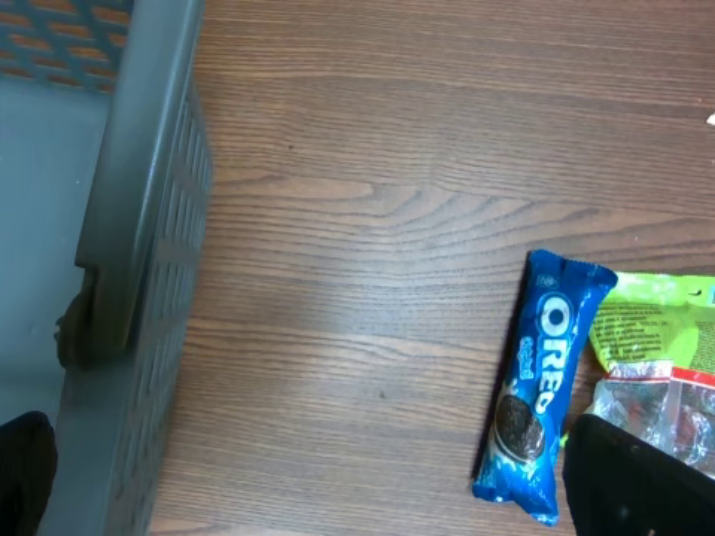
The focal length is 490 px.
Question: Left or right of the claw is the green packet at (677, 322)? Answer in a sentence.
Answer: The green packet at (677, 322) lies to the gripper's right.

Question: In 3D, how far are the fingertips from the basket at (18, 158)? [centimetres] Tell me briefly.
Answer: Straight-line range from the fingertips to the basket at (18, 158): 37.0cm.

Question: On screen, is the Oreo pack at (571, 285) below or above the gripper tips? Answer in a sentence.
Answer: The Oreo pack at (571, 285) appears above the gripper tips in the picture.

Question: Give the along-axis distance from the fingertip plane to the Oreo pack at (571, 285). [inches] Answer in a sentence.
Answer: Depth-wise, along the approach, the Oreo pack at (571, 285) lies in front of the fingers by 9.7in.

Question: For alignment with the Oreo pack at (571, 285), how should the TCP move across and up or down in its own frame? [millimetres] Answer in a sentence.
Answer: The sideways and vertical offset from the gripper's axis to the Oreo pack at (571, 285) is 200mm right and 96mm down.

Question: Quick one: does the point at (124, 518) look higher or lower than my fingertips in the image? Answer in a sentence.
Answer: In the image, the point at (124, 518) appears lower than the fingertips.

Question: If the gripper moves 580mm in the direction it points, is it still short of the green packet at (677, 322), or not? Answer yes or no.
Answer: No

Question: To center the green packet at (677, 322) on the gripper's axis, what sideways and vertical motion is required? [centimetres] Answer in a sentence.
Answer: The sideways and vertical offset from the gripper's axis to the green packet at (677, 322) is 28.0cm right and 12.1cm down.

